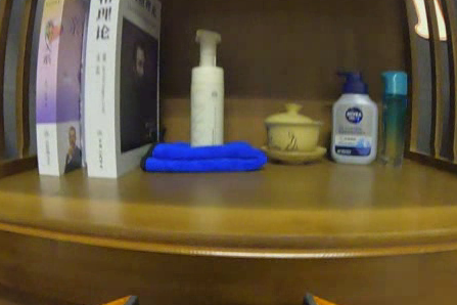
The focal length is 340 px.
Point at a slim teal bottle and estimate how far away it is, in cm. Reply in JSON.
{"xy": [397, 78], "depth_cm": 38.2}
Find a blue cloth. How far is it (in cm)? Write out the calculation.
Pixel: (174, 158)
Endpoints: (145, 158), (266, 156)
Size in pixels = √((266 - 145)² + (158 - 156)²) = 121 px
Actual size ≈ 13.4 cm
Distance = focal length · actual size / size in pixels = 340 · 13.4 / 121 = 37.7 cm
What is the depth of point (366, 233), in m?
0.182
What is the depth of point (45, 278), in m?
0.190
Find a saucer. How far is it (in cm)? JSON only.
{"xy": [296, 158], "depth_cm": 40.6}
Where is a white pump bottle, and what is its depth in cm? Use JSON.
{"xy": [206, 76], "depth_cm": 40.6}
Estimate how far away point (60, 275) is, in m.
0.189
